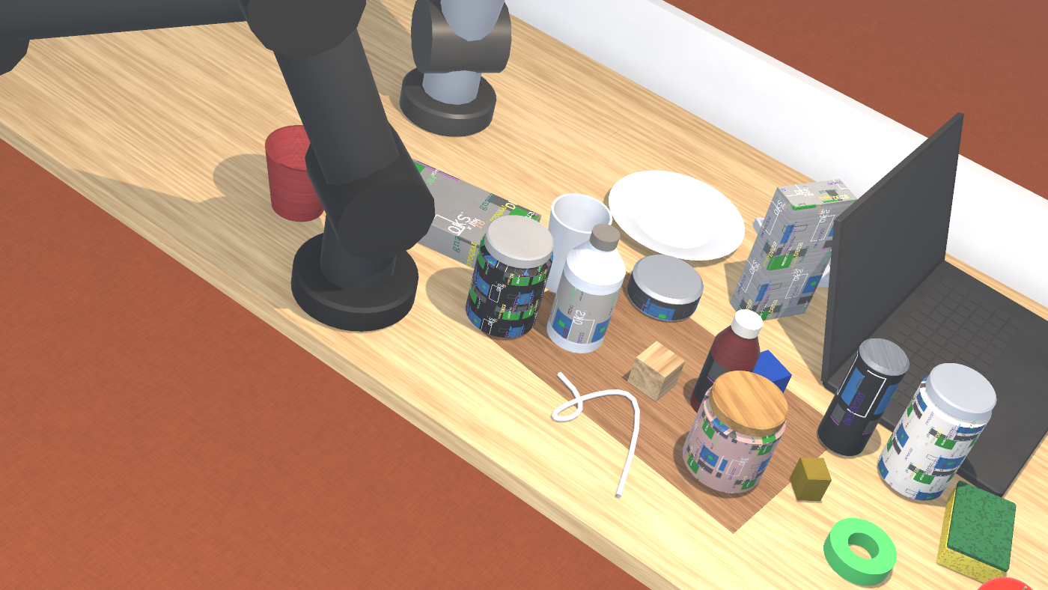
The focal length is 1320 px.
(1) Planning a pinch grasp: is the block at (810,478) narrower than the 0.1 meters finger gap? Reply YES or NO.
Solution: YES
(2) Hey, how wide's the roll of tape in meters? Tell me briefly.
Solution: roughly 0.07 meters
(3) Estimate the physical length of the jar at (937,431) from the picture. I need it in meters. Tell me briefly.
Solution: close to 0.15 meters
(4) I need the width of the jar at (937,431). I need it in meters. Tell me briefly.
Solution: The jar at (937,431): about 0.07 meters.
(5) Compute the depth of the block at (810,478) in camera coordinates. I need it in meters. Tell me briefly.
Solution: Somewhere near 1.34 meters.
